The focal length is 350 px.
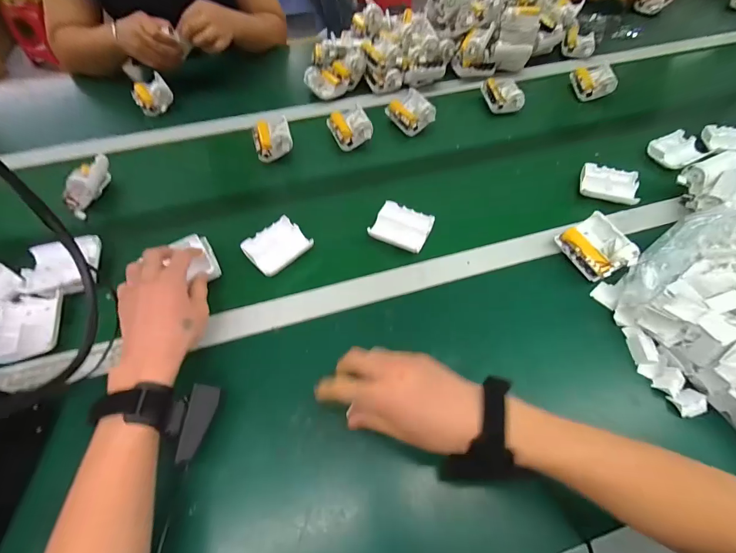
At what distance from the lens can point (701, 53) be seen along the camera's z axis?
0.96 meters

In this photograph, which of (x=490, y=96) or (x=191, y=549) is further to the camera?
(x=490, y=96)

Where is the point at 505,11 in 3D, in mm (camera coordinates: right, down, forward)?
(284, -546, 718)

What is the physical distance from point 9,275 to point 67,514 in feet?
1.20

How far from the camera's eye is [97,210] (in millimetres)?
560

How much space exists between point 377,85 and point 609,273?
1.802 ft

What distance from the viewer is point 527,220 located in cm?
61.2

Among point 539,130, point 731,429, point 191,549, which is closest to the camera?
point 191,549

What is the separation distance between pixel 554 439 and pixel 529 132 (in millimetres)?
563

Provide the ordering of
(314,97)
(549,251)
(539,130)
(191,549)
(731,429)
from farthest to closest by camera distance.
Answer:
(314,97) > (539,130) > (549,251) > (731,429) > (191,549)

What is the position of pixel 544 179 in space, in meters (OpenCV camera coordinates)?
(0.297, -0.163, 0.586)

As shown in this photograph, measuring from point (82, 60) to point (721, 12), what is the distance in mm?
1635

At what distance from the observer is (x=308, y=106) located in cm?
69.5

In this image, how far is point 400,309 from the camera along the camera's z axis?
442 millimetres

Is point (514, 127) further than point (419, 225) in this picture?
Yes

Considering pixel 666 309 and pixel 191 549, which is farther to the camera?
pixel 666 309

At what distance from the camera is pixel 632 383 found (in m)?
0.40

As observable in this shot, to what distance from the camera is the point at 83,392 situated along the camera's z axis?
0.39m

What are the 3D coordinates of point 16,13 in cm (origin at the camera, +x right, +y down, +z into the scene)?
(-177.7, -132.8, 176.1)

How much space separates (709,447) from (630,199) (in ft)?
1.12

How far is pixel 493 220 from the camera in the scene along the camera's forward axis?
2.134 ft

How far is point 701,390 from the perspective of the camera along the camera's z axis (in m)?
0.38

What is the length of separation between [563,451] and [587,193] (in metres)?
0.42
